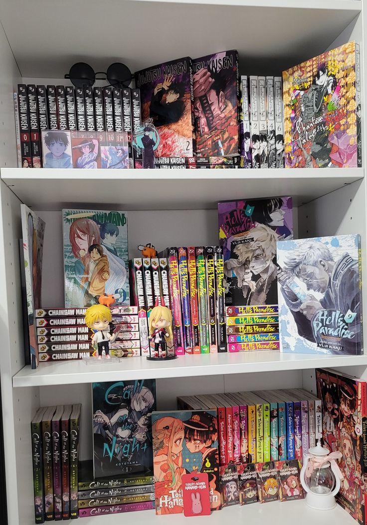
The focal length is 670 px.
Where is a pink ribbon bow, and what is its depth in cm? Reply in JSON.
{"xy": [321, 462], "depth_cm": 121.2}
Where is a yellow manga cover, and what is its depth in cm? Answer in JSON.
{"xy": [324, 110], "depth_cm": 118.5}
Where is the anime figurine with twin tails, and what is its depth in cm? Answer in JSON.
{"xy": [161, 329], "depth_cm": 118.1}
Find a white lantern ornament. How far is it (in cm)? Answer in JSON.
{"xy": [321, 477], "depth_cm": 122.6}
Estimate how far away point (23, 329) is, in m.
1.139
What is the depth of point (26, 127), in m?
1.166
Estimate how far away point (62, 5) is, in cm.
106.8
